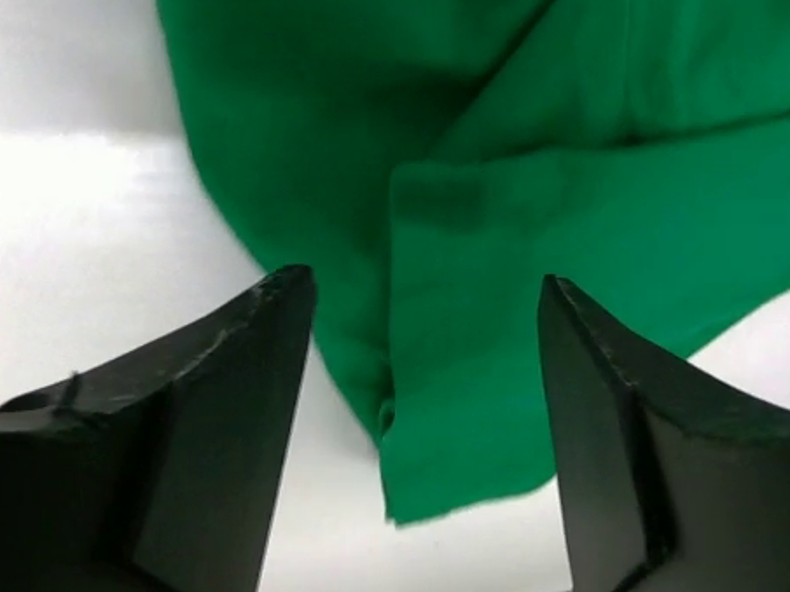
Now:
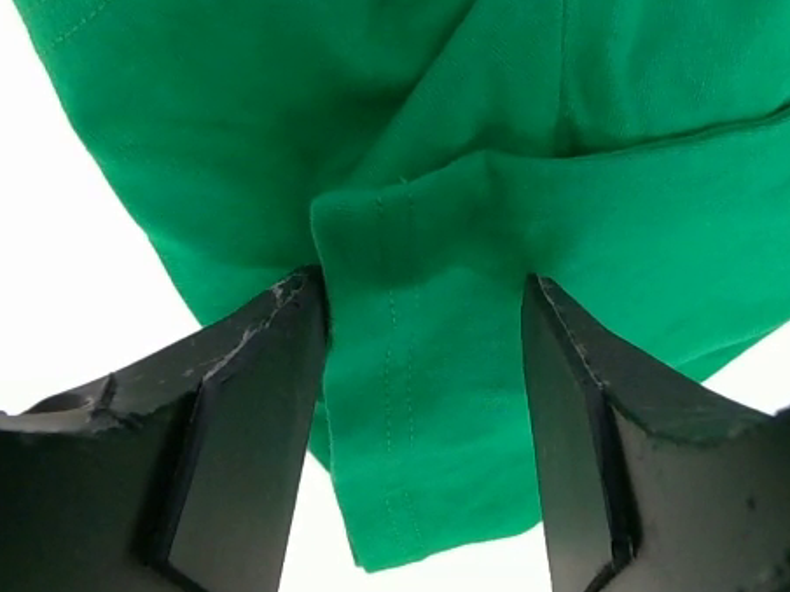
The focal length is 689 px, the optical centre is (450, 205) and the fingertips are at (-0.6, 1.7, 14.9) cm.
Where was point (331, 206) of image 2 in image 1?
[408, 178]
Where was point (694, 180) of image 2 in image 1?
[726, 167]
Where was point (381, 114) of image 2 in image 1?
[459, 98]
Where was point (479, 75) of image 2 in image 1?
[553, 73]
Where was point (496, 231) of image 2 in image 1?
[557, 211]
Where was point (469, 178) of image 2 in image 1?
[539, 163]
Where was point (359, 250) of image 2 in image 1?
[428, 220]
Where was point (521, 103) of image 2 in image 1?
[590, 98]
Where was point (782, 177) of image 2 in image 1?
out of view
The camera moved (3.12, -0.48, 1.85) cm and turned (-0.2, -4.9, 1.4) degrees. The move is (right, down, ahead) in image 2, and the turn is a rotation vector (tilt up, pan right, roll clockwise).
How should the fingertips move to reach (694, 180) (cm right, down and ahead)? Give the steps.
In image 1: (726, 167)
Lens distortion: small
With the camera's turn undone = (726, 167) rotated by (0.2, 4.9, -1.4) degrees = (796, 155)
Shift in x = 796 − 694 = 102 px
Pixels from centre = 796 − 450 = 346 px
Depth = (focal length × move right − pixels from centre × move ahead) ÷ shift = (689 × 3.12 − 346 × 1.85) ÷ 102 = (2149.68 − 640.1) ÷ 102 = 1509.58 ÷ 102 = 14.8 cm
Right of the camera = (x − centre x) × depth ÷ focal length = (694 − 450) × 14.8 ÷ 689 = 5.2 cm
Down from the camera = (y − centre y) × depth ÷ focal length = (180 − 205) × 14.8 ÷ 689 = -0.5 cm
From the fingertips = (right, down, depth) − fingertips = (5.2, -0.5, 14.8) − (-0.6, 1.7, 14.9) = (5.8, -2.2, -0.1) cm
If I closed now, would that point be between the fingertips? no
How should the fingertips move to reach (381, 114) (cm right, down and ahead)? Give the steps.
In image 1: (459, 98)
Lens distortion: small
With the camera's turn undone = (459, 98) rotated by (0.2, 4.9, -1.4) degrees = (515, 94)
Shift in x = 515 − 381 = 134 px
Pixels from centre = 515 − 450 = 65 px
Depth = (focal length × move right − pixels from centre × move ahead) ÷ shift = (689 × 3.12 − 65 × 1.85) ÷ 134 = (2149.68 − 120.25) ÷ 134 = 2029.43 ÷ 134 = 15.1 cm
Right of the camera = (x − centre x) × depth ÷ focal length = (381 − 450) × 15.1 ÷ 689 = -1.5 cm
Down from the camera = (y − centre y) × depth ÷ focal length = (114 − 205) × 15.1 ÷ 689 = -2.0 cm
From the fingertips = (right, down, depth) − fingertips = (-1.5, -2.0, 15.1) − (-0.6, 1.7, 14.9) = (-0.9, -3.7, 0.2) cm
If I closed now, would that point be between the fingertips? no
